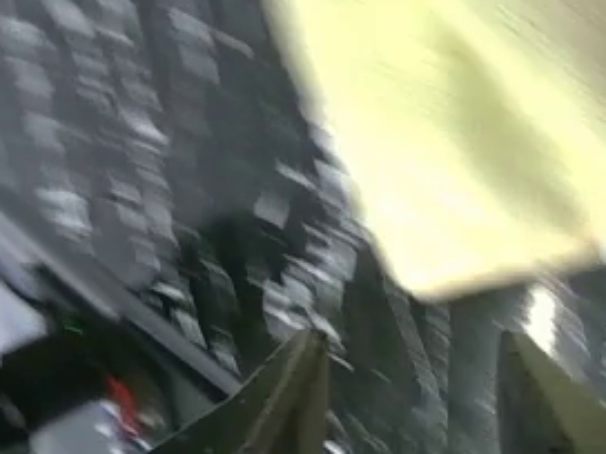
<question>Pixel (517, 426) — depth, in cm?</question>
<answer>11.9</answer>
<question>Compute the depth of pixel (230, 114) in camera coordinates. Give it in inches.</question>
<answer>14.9</answer>
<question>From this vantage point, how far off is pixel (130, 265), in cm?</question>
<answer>55.0</answer>
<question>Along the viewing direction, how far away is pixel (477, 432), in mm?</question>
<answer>322</answer>
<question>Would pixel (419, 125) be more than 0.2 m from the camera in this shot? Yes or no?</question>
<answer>Yes</answer>
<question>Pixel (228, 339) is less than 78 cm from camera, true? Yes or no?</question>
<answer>Yes</answer>
